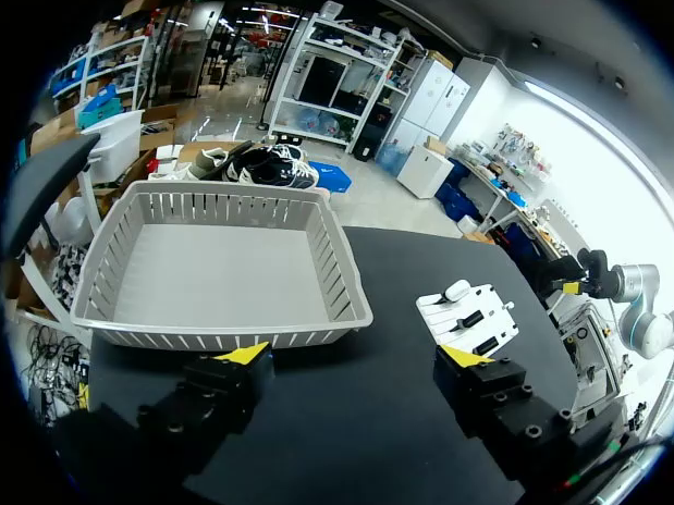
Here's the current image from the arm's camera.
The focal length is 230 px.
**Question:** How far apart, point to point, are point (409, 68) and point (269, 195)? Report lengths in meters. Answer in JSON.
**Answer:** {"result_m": 3.400}

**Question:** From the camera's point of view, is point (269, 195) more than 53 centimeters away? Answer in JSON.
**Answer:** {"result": false}

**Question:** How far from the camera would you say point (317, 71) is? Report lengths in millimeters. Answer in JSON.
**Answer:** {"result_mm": 2126}

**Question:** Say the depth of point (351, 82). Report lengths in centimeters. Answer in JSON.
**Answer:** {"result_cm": 260.6}

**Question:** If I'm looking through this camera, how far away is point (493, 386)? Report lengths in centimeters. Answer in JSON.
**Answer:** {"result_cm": 5.6}

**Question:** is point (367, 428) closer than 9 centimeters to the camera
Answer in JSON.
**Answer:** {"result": false}

